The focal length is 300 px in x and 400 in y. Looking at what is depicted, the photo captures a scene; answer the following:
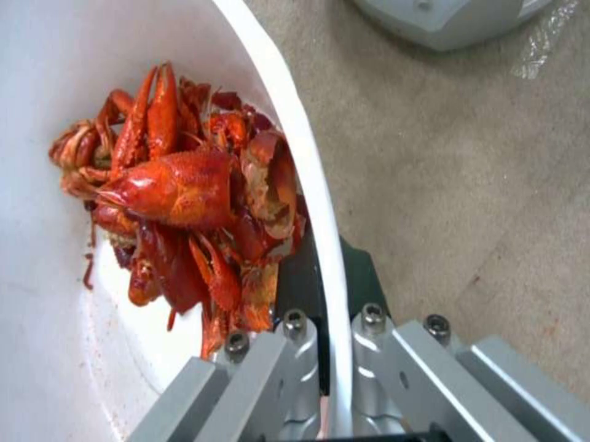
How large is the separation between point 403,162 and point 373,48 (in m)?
0.23

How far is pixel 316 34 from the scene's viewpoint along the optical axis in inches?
31.80

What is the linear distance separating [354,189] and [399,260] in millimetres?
173

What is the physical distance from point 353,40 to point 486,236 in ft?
1.55

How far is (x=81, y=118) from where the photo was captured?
194 millimetres

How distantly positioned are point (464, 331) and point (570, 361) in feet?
0.63

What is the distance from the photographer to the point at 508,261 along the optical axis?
633 millimetres

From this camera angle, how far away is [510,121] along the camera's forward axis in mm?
627

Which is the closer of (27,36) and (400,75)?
(27,36)

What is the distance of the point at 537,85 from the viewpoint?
0.61 metres

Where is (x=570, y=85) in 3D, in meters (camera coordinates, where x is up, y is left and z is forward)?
(0.203, -0.545, 0.588)

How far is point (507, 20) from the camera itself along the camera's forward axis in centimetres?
56.5

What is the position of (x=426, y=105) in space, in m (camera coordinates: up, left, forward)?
(0.203, -0.307, 0.696)

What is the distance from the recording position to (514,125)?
62.5 cm

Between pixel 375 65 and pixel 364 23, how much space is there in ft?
0.29

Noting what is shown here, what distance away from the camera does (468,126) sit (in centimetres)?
66.1

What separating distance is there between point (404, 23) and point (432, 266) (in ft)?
1.33

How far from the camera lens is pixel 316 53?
0.81m

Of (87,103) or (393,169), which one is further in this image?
(393,169)

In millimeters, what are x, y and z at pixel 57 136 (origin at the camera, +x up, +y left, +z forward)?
(41, 154, 192)
